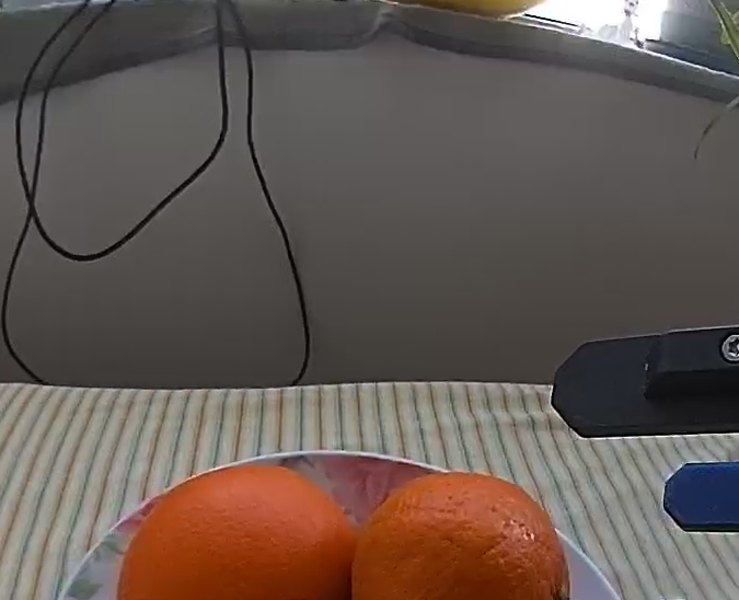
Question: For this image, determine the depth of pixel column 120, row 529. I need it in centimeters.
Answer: 19.7 centimeters

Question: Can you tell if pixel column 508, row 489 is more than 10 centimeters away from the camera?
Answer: Yes

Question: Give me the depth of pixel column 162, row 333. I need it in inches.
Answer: 20.0 inches

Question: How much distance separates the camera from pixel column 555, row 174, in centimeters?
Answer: 48.7 centimeters

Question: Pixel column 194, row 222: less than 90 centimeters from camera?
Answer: Yes

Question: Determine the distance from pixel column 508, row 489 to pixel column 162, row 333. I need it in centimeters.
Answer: 39.4 centimeters

